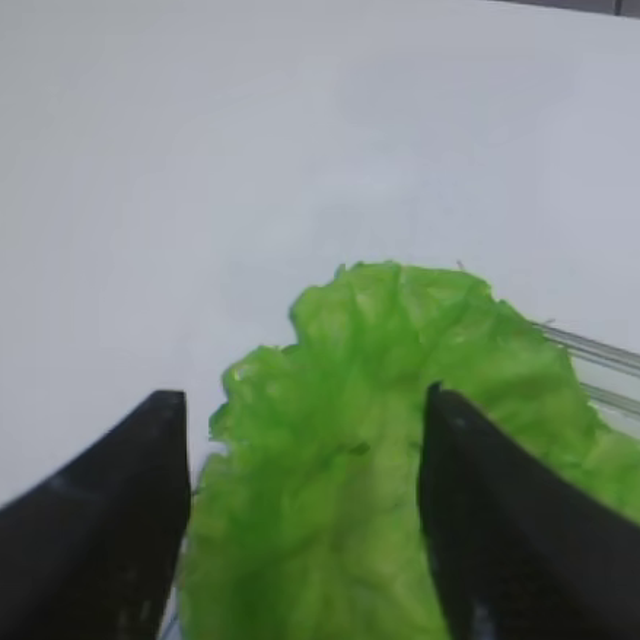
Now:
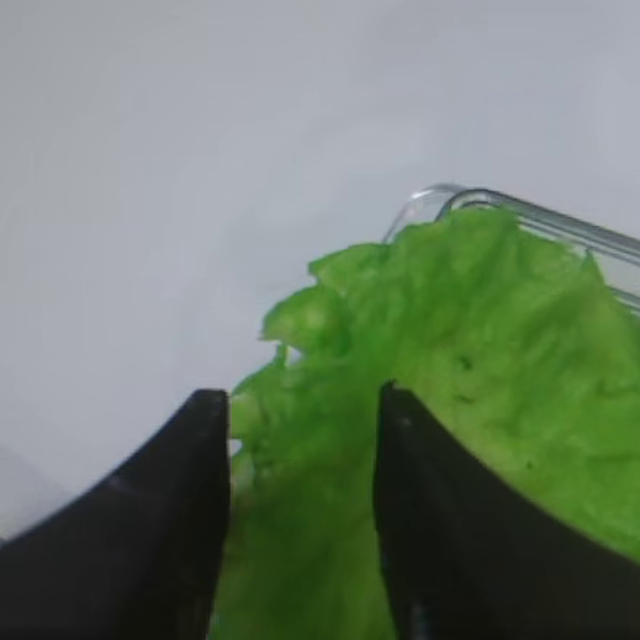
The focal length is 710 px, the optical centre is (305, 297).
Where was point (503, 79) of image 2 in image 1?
[442, 163]
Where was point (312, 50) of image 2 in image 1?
[268, 136]
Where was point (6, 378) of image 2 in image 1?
out of view
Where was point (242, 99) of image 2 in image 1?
[203, 183]
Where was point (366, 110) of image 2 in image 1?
[318, 192]
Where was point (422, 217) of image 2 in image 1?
hidden
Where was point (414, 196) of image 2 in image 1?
hidden
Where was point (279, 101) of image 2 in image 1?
[237, 184]
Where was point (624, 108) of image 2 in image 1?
[551, 190]
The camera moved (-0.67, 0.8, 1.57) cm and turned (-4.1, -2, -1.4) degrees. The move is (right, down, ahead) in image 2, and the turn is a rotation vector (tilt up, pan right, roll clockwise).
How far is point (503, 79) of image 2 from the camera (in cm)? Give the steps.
Match in image 1: (442, 163)
Lens distortion: small
Corrected for the turn = (442, 163) rotated by (4.1, 2, 1.4) degrees = (474, 112)
Parallax in y = 112 - 79 = 33 px
Pixels from centre = 112 - 297 = -185 px
Depth = (focal length * move down - pixels from centre * move ahead) / parallax = (710 * 0.8 - (-185) * 1.57) / 33 = (568 - (-290.45)) / 33 = 858.45 / 33 = 26.0 cm
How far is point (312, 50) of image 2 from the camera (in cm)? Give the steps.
Match in image 1: (268, 136)
Lens distortion: small
Corrected for the turn = (268, 136) rotated by (4.1, 2, 1.4) degrees = (297, 81)
Parallax in y = 81 - 50 = 31 px
Pixels from centre = 81 - 297 = -216 px
Depth = (focal length * move down - pixels from centre * move ahead) / parallax = (710 * 0.8 - (-216) * 1.57) / 31 = (568 - (-339.12)) / 31 = 907.12 / 31 = 29.3 cm
